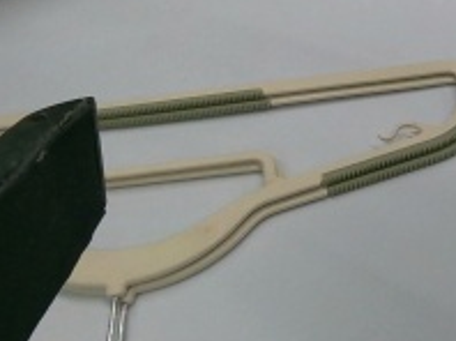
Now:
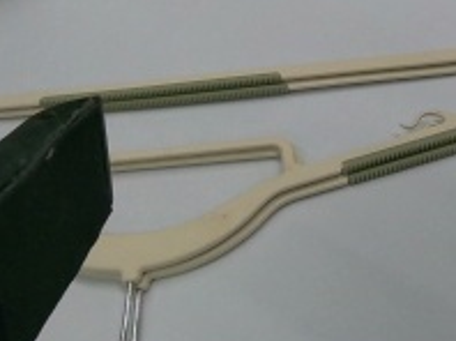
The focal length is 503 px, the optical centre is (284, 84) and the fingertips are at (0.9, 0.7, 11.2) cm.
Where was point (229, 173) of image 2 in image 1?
[212, 188]
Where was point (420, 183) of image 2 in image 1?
[398, 193]
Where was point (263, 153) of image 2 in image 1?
[245, 167]
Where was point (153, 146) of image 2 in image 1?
[137, 163]
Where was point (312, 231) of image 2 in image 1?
[293, 242]
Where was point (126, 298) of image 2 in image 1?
[111, 312]
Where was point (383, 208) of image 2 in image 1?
[363, 218]
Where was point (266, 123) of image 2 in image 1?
[248, 138]
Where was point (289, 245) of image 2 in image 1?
[271, 256]
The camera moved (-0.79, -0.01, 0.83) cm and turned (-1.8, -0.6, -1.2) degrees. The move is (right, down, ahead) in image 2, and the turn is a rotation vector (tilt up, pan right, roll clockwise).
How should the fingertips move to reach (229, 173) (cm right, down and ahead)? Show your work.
Same point in image 1: (212, 188)
Lens distortion: small
With the camera's turn undone = (212, 188) rotated by (1.8, 0.6, 1.2) degrees = (216, 170)
Disparity in x = 216 - 229 = -13 px
Pixels from centre = 216 - 284 = -68 px
Depth = (focal length × move right - pixels from centre × move ahead) / disparity = (503 × (-0.79) - (-68) × 0.83) / (-13) = (-397.37 - (-56.44)) / (-13) = -340.93 / (-13) = 26.2 cm
Right of the camera = (x - centre x) × depth / focal length = (229 - 284) × 26.2 / 503 = -2.9 cm
Down from the camera = (y - centre y) × depth / focal length = (173 - 84) × 26.2 / 503 = 4.6 cm
Offset = (right, down, depth) - fingertips = (-2.9, 4.6, 26.2) - (0.9, 0.7, 11.2) = (-3.8, 3.9, 15.0) cm
Between the fingers? no
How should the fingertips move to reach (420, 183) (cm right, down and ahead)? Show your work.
Same point in image 1: (398, 193)
Lens distortion: small
With the camera's turn undone = (398, 193) rotated by (1.8, 0.6, 1.2) degrees = (401, 179)
Disparity in x = 401 - 420 = -19 px
Pixels from centre = 401 - 284 = 117 px
Depth = (focal length × move right - pixels from centre × move ahead) / disparity = (503 × (-0.79) - 117 × 0.83) / (-19) = (-397.37 - 97.11) / (-19) = -494.48 / (-19) = 26.0 cm
Right of the camera = (x - centre x) × depth / focal length = (420 - 284) × 26.0 / 503 = 7.0 cm
Down from the camera = (y - centre y) × depth / focal length = (183 - 84) × 26.0 / 503 = 5.1 cm
Offset = (right, down, depth) - fingertips = (7.0, 5.1, 26.0) - (0.9, 0.7, 11.2) = (6.1, 4.4, 14.8) cm
Between the fingers? no
